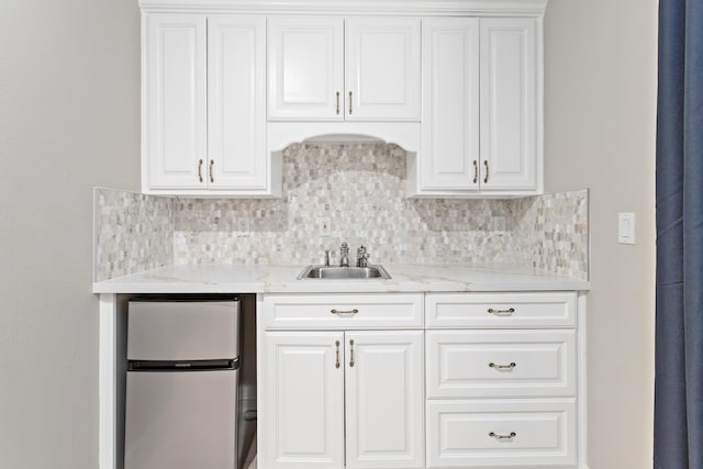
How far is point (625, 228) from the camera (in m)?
1.703
